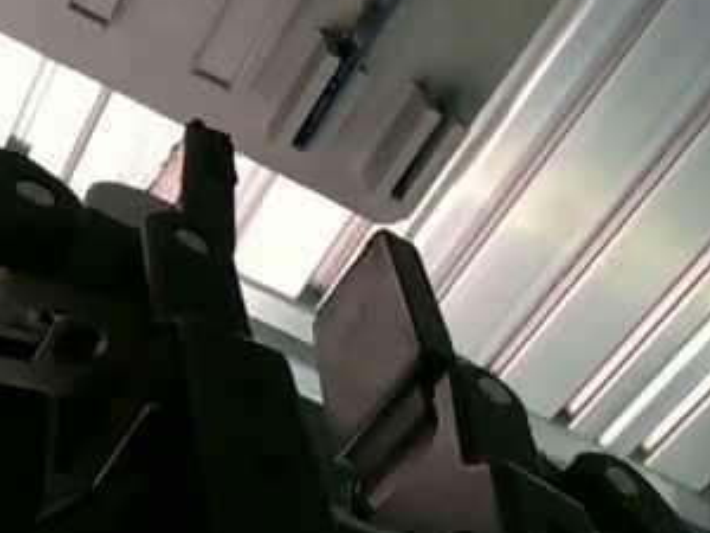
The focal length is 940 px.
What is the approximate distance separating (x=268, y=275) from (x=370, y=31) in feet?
0.33

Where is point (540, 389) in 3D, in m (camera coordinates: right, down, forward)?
(0.072, 0.049, 0.384)

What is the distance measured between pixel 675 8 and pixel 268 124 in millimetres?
134

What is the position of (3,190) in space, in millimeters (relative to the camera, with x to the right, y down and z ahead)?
(-41, -9, 105)

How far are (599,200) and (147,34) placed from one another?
6.59 inches

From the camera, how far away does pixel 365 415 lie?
0.14 metres

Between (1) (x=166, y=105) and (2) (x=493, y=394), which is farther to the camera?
(1) (x=166, y=105)

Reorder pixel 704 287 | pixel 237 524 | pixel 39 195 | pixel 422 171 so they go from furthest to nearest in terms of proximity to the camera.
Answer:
pixel 704 287, pixel 422 171, pixel 39 195, pixel 237 524

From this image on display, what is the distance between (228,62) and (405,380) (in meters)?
0.18

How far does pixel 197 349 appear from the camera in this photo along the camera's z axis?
0.308 feet

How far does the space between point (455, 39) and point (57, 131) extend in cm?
13.5

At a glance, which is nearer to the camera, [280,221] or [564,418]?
[280,221]

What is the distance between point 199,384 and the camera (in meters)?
0.09

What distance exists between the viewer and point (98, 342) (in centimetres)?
10.4

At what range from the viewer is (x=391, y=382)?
0.445 feet

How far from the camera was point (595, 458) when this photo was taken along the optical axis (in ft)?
0.43

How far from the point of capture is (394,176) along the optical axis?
0.991 feet

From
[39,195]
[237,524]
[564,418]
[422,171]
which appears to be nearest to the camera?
[237,524]

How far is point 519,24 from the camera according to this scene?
1.003ft

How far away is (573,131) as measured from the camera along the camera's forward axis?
33.2 centimetres

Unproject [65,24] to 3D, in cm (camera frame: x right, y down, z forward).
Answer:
(-9.1, -7.6, 28.8)

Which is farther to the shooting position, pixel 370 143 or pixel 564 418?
pixel 564 418

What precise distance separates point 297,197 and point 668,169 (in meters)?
0.13
